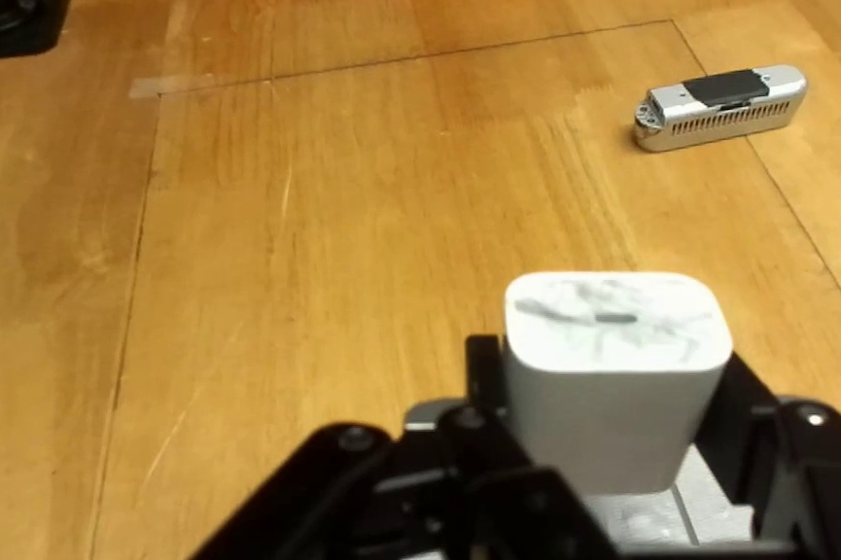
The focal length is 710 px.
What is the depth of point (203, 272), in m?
0.328
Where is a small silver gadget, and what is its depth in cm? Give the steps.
Position in the image: (726, 105)
Endpoints: (635, 123), (806, 89)
Apparent span = sqrt((806 - 635)^2 + (123 - 89)^2) = 174 px
True span: about 8.8 cm
Distance from the camera = focal length * true span / apparent span = 710 * 8.8 / 174 = 35.9 cm
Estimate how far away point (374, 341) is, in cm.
30.2
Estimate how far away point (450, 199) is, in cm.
35.2
